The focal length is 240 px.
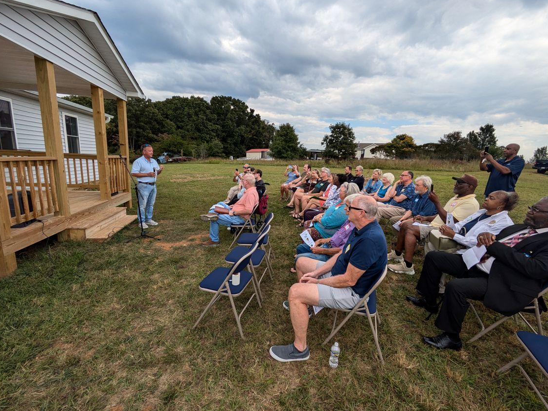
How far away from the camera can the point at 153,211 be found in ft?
23.5

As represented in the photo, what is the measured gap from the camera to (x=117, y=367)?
2.21m

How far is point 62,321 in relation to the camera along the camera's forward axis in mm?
2711

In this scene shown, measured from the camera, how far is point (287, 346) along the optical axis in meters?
2.37

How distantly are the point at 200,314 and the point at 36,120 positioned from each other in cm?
1008

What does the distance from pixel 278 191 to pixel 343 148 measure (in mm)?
30369

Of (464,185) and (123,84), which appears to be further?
(123,84)

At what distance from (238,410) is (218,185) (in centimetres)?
1073

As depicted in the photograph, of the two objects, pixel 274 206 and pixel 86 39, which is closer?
pixel 86 39

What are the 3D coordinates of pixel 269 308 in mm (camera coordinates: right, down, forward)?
(-52, 1293, 3061)

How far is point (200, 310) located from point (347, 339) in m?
1.73

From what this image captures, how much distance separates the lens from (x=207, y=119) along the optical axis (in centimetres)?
5108

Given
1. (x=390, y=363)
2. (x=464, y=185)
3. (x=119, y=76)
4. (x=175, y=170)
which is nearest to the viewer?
(x=390, y=363)

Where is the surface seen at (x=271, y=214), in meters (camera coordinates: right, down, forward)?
(-0.03, 0.14, 3.76)

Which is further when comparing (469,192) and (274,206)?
(274,206)

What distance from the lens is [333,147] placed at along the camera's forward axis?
38.6m

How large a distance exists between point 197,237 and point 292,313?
3.57 meters

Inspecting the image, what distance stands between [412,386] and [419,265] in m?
2.50

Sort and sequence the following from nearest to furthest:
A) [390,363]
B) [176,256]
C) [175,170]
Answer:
[390,363] → [176,256] → [175,170]

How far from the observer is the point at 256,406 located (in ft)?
6.24

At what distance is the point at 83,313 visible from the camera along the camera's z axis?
2.85m

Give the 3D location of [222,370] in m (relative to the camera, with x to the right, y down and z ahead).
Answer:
(-0.46, 1.48, 2.20)

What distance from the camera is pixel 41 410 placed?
1852 mm
